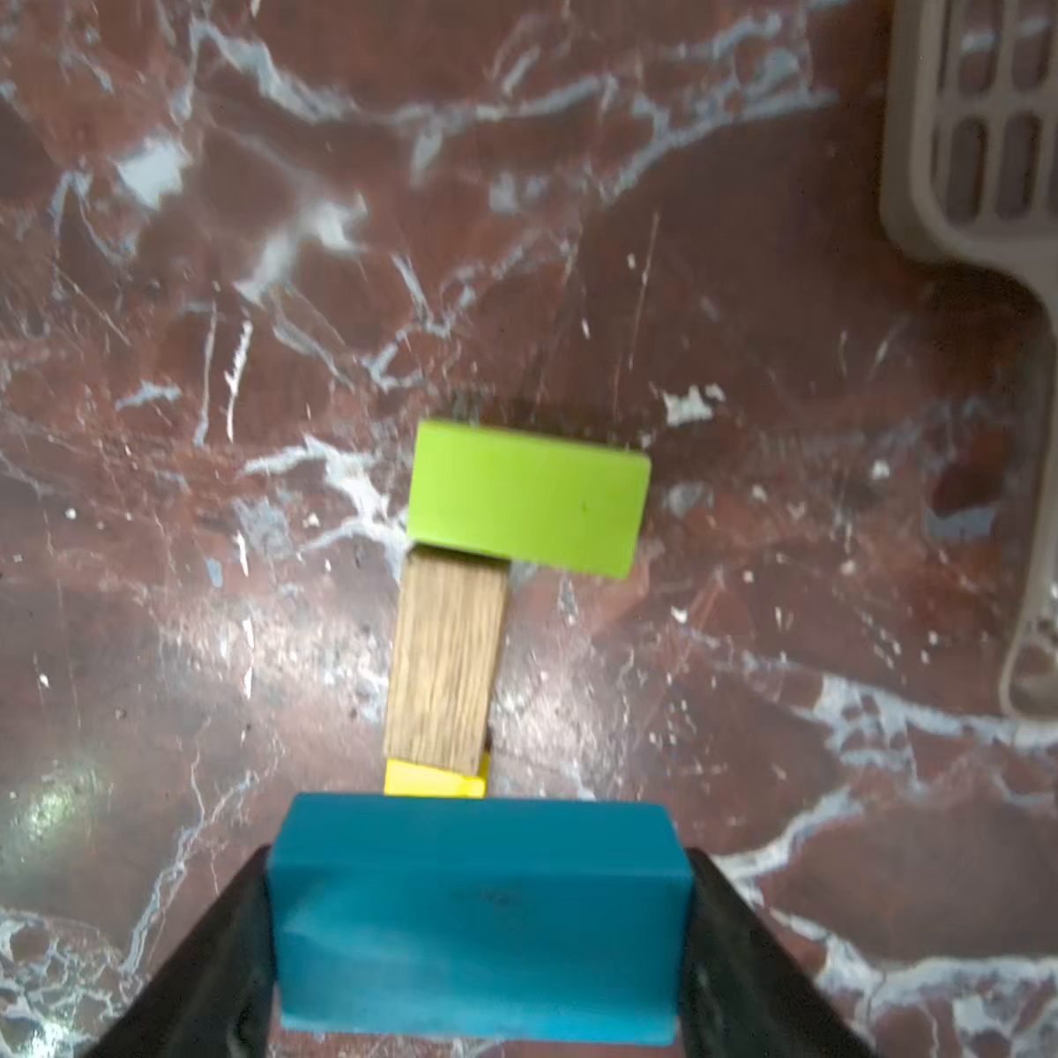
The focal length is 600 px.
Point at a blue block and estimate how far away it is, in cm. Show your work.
Location: (496, 920)
Endpoints: (273, 909), (685, 926)
Size in the image = √((685 − 273)² + (926 − 909)²) = 412 px
True size ≈ 5.9 cm
Distance from the camera = focal length × true size / size in the image = 600 × 5.9 / 412 = 8.6 cm
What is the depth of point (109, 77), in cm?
16.0
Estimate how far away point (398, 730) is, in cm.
17.5
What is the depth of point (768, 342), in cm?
15.3
